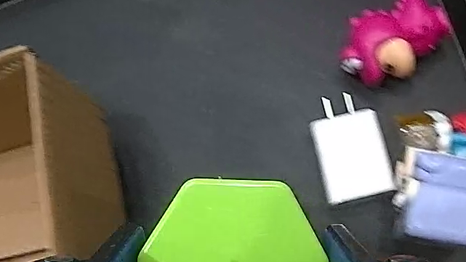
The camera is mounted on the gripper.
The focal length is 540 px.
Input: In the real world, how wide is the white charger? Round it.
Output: 4 centimetres
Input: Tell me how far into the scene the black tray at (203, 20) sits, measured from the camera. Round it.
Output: 33 centimetres
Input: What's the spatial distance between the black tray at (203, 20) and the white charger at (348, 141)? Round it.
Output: 12 centimetres
